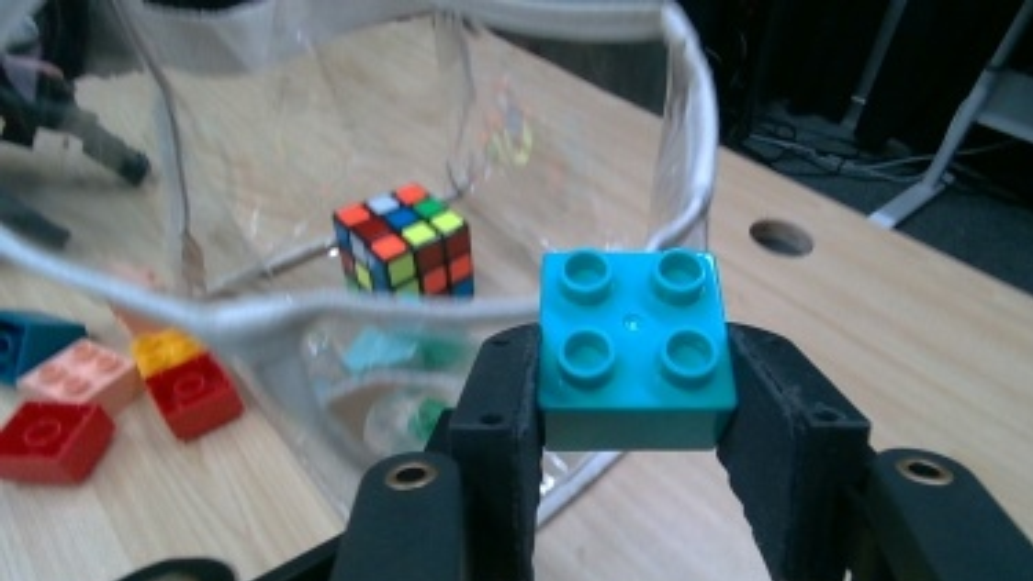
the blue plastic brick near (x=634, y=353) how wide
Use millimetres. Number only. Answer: 28
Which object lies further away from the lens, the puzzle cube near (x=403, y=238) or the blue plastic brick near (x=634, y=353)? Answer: puzzle cube
